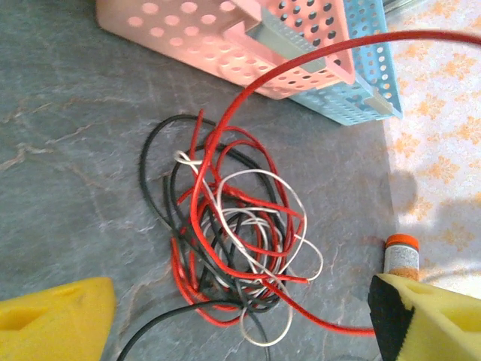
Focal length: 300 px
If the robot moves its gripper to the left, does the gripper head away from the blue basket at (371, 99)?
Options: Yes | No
Yes

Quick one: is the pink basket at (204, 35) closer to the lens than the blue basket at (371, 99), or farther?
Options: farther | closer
closer

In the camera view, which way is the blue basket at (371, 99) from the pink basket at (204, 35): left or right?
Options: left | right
right

